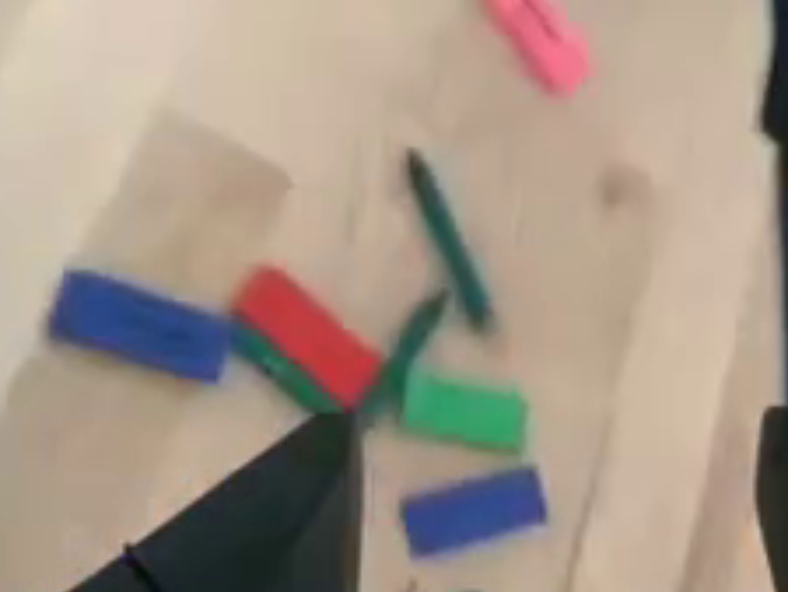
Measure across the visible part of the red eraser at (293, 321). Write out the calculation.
True size ≈ 5.0 cm
Edge pixels: (246, 282), (367, 383)
Apparent size = √((367 − 246)² + (383 − 282)²) = 158 px
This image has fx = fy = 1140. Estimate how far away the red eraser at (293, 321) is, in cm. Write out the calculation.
Depth = focal length × true size ÷ apparent size = 1140 × 5.0 ÷ 158 = 36.1 cm
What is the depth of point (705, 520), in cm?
42.3
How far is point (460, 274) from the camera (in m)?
0.394
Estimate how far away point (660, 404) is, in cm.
42.8
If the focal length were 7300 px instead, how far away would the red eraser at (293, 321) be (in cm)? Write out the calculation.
Depth = focal length × true size ÷ apparent size = 7300 × 5.0 ÷ 158 = 231.0 cm
